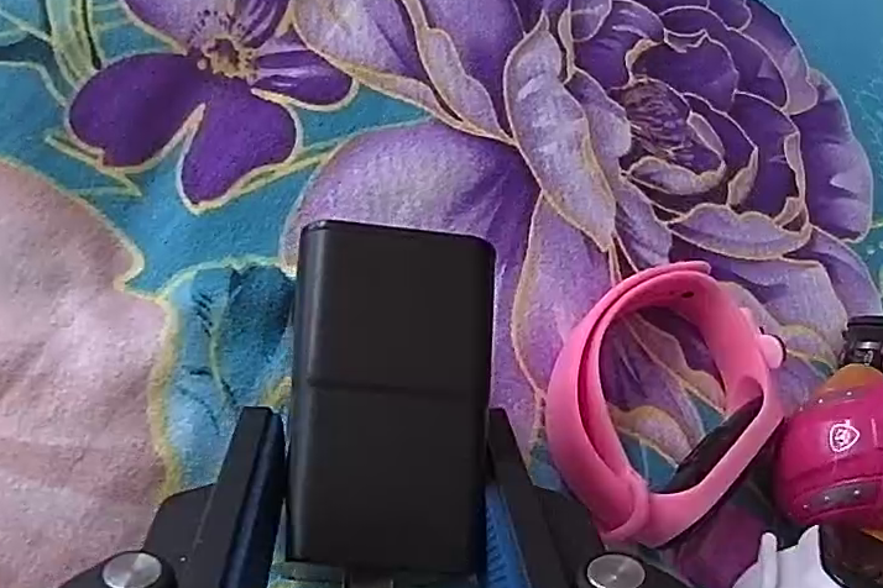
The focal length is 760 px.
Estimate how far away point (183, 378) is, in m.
0.137
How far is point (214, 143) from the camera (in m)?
0.167
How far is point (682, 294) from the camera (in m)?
0.165
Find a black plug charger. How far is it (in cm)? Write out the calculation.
Position in the image: (391, 410)
Edge pixels: (288, 447), (484, 456)
Size in pixels = √((484 − 288)² + (456 − 447)²) = 196 px
True size ≈ 2.7 cm
Depth = focal length × true size ÷ size in pixels = 760 × 2.7 ÷ 196 = 10.5 cm
